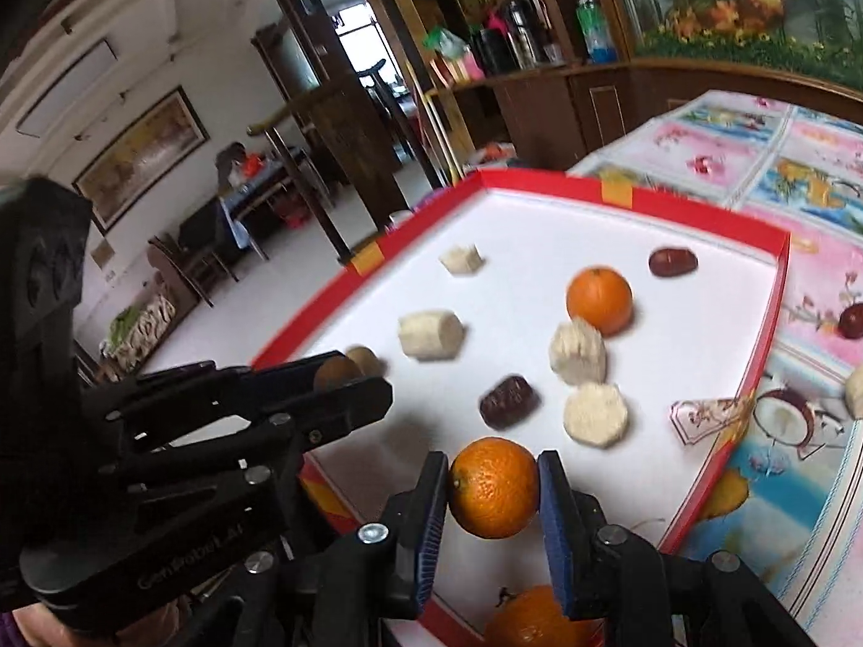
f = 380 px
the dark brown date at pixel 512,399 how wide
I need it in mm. 25 millimetres
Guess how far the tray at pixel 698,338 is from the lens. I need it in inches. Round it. 7 inches
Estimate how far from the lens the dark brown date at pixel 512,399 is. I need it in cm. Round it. 16 centimetres
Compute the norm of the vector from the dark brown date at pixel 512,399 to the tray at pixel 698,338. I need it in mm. 99 millimetres
